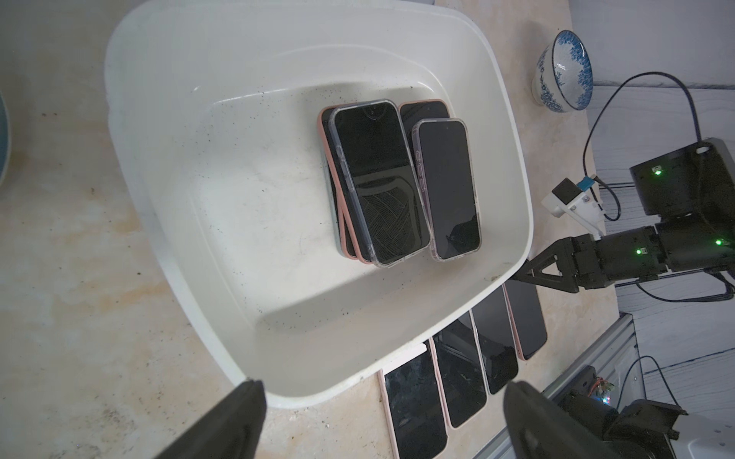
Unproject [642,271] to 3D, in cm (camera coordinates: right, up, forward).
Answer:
(30.6, -3.3, 29.3)

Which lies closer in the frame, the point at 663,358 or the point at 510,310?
the point at 510,310

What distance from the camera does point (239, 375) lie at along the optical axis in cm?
16.6

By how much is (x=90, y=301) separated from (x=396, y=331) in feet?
0.793

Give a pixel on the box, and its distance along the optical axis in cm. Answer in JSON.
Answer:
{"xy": [131, 158], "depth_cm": 14.4}

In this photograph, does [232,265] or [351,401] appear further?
[351,401]

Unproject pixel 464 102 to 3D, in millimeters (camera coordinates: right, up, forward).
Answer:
(115, 163, 326)

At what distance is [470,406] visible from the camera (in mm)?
352

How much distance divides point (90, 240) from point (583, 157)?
29.52 inches

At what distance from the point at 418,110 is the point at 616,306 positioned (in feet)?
2.106

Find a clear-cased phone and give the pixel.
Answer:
(373, 179)

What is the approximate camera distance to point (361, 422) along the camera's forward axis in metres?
0.285

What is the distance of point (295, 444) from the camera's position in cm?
25.2

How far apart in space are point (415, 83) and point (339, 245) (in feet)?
0.716

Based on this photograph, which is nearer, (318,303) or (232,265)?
(232,265)

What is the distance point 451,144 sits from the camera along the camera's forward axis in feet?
0.976

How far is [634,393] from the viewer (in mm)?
600

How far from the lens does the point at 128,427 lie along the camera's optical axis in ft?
0.646

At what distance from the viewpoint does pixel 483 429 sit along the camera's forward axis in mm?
375
